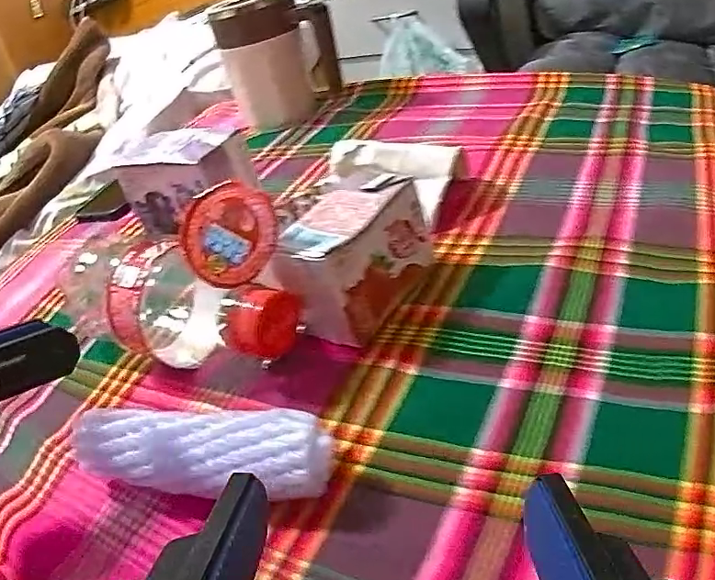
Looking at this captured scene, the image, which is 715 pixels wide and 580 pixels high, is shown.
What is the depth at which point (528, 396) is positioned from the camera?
20.8 cm

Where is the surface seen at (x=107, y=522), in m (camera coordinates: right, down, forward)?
(-0.109, 0.096, 0.210)

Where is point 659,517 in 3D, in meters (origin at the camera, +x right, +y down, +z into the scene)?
(0.096, 0.071, 0.151)

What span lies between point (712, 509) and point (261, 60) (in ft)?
1.632

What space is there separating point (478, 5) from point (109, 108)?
101.7cm

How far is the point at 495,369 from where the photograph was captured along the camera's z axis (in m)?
0.225

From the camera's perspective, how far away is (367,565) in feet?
0.555

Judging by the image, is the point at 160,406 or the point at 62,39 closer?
the point at 160,406

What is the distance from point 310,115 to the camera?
54.7cm

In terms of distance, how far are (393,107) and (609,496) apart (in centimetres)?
42.0

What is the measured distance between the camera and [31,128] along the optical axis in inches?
53.19

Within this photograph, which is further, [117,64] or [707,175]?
[117,64]

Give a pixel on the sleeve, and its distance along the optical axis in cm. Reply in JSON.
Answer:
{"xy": [207, 446], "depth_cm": 19.5}

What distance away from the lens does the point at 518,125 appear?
1.346ft

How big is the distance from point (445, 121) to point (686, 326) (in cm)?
29.4

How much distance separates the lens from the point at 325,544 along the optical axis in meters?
0.180

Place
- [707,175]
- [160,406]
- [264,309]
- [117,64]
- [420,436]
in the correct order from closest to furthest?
[420,436], [264,309], [160,406], [707,175], [117,64]

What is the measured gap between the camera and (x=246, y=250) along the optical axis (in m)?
0.236
